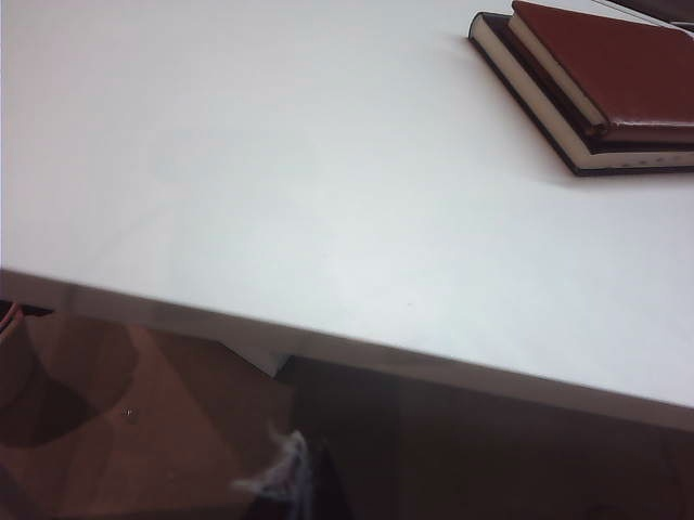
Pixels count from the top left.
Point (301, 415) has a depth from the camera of 0.945 meters.
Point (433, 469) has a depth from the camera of 0.955 meters.
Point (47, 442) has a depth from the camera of 0.811 meters.
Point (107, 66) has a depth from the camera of 0.283 meters.
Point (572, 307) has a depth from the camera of 0.270 meters.
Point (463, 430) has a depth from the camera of 1.018 meters.
